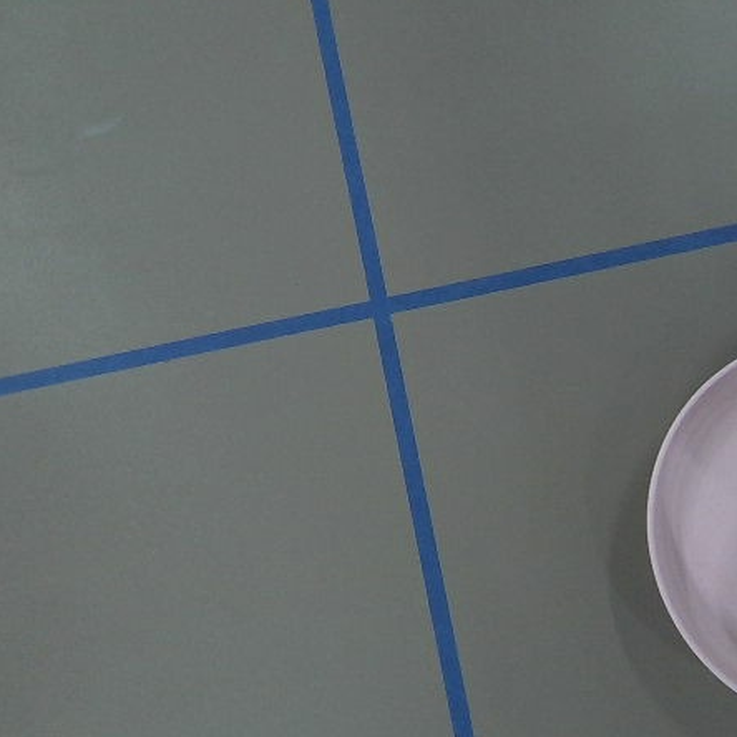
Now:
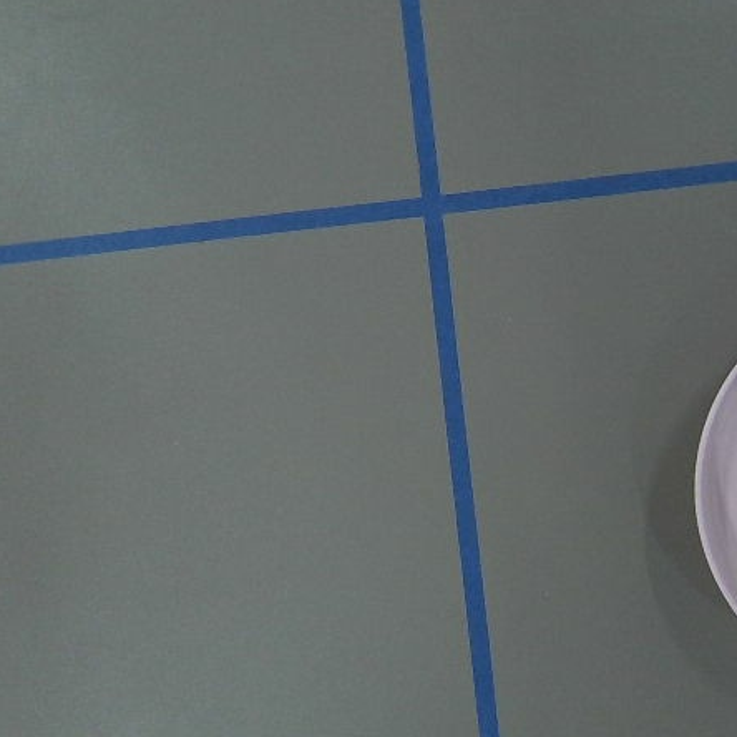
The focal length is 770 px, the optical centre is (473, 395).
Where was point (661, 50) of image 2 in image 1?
[572, 151]
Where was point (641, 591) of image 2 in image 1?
[614, 652]
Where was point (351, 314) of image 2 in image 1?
[312, 414]
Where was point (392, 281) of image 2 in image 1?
[349, 379]
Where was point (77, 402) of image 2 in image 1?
[57, 523]
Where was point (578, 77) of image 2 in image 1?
[501, 181]
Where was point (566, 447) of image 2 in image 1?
[527, 518]
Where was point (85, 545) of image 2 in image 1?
[71, 663]
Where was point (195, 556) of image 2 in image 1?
[179, 663]
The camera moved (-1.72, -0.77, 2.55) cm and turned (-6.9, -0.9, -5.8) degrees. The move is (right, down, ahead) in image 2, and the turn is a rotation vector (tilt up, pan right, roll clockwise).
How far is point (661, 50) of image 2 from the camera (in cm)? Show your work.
Same point in image 1: (572, 151)
Lens distortion: small
With the camera's turn undone = (572, 151) rotated by (6.9, 0.9, 5.8) degrees = (619, 56)
Shift in x = 619 - 661 = -42 px
Pixels from centre = 619 - 473 = 146 px
Depth = (focal length * move right - pixels from centre * move ahead) / shift = (770 * (-1.72) - 146 * 2.55) / (-42) = (-1324.4 - 372.3) / (-42) = -1696.7 / (-42) = 40.4 cm
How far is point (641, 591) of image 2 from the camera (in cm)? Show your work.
Same point in image 1: (614, 652)
Lens distortion: small
With the camera's turn undone = (614, 652) rotated by (6.9, 0.9, 5.8) degrees = (600, 566)
Shift in x = 600 - 641 = -41 px
Pixels from centre = 600 - 473 = 127 px
Depth = (focal length * move right - pixels from centre * move ahead) / shift = (770 * (-1.72) - 127 * 2.55) / (-41) = (-1324.4 - 323.85) / (-41) = -1648.25 / (-41) = 40.2 cm
